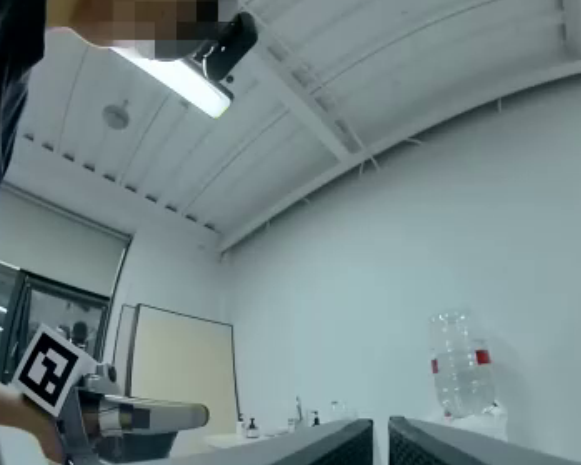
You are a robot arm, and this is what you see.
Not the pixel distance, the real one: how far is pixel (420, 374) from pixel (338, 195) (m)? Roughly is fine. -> 1.55
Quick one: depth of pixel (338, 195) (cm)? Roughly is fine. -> 215
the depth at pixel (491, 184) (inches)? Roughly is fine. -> 47
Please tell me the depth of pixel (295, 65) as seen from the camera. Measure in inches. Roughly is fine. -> 65
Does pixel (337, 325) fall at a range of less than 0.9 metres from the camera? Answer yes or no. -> no
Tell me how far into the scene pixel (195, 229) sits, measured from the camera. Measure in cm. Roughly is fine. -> 299
